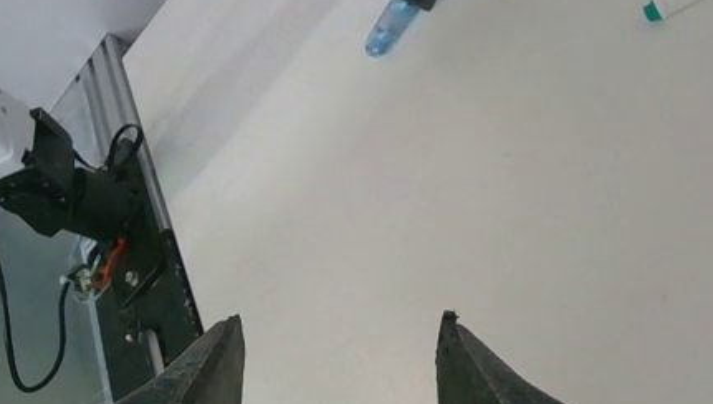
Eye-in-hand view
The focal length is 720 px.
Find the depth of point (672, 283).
35.0 centimeters.
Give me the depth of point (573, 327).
37.5 centimeters.
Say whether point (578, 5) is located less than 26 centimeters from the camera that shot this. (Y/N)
N.
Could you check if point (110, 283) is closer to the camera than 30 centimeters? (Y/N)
N.
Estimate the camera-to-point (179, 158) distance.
70.3 centimeters.
